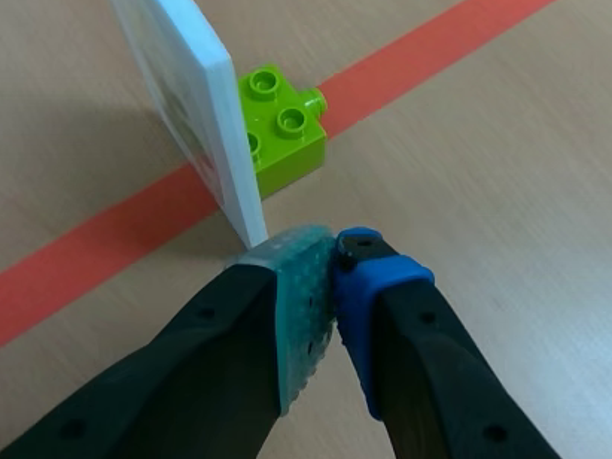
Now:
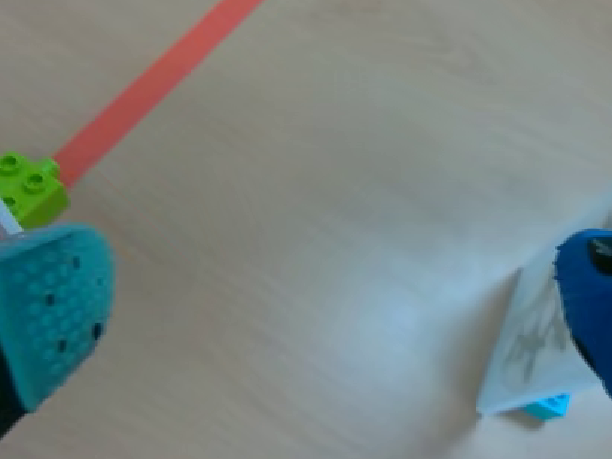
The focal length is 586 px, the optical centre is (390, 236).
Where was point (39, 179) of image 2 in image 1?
[298, 119]
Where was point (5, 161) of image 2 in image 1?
[259, 78]
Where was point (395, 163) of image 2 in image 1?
out of view
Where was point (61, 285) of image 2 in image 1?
on the gripper
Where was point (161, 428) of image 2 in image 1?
out of view
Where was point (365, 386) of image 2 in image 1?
out of view
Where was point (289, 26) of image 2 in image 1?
out of view
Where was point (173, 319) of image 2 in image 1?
hidden
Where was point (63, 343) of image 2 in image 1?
on the gripper
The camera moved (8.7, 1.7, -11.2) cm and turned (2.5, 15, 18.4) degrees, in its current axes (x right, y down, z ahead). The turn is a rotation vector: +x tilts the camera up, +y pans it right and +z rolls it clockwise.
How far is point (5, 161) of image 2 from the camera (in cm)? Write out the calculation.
Match in image 1: (259, 78)
Lens distortion: too large to triangulate
Depth by eye ~ 28.1 cm
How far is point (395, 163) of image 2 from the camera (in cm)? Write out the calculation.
Match in image 1: out of view, so can't triangulate
Depth by eye ~ 35.2 cm
